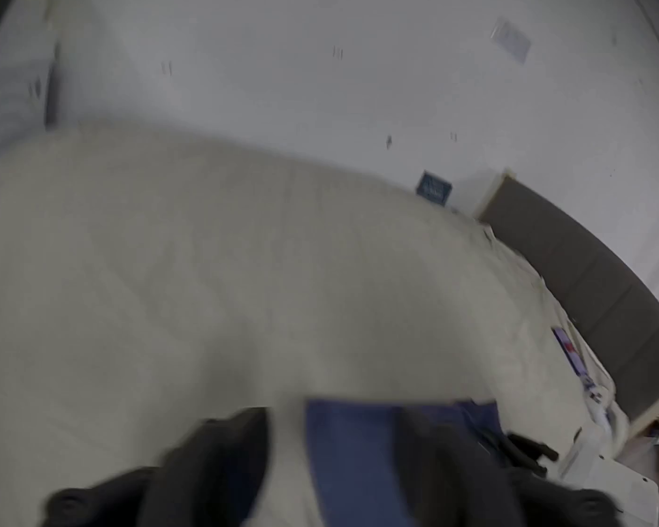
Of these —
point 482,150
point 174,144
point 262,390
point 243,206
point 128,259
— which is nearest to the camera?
point 262,390

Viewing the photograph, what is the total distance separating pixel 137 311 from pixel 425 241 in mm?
611

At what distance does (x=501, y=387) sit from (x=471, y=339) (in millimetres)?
97

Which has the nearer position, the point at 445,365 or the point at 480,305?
the point at 445,365

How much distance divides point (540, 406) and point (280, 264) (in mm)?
498

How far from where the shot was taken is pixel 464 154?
3.583ft

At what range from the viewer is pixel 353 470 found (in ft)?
0.574

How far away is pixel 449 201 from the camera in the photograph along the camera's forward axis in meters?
1.233

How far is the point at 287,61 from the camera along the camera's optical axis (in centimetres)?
82.2

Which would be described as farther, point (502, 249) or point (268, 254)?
point (502, 249)

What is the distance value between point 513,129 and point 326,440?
1474 mm

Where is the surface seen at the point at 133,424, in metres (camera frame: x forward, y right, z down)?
(0.138, -0.149, 0.115)

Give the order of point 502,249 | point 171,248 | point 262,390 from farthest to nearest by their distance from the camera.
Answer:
point 502,249, point 171,248, point 262,390

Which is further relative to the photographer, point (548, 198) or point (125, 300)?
point (548, 198)

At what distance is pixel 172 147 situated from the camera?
2.010ft

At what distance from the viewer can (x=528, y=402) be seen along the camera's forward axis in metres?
0.317

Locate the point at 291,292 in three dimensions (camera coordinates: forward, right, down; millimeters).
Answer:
(322, -46, 35)

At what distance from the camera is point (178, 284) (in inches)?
10.37

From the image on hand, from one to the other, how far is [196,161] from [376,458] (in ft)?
2.202

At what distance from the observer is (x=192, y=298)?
25.6 centimetres

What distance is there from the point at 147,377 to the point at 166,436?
53mm

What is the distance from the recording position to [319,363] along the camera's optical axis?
0.833ft

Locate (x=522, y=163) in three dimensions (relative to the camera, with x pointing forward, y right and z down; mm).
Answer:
(1116, 1008, -563)
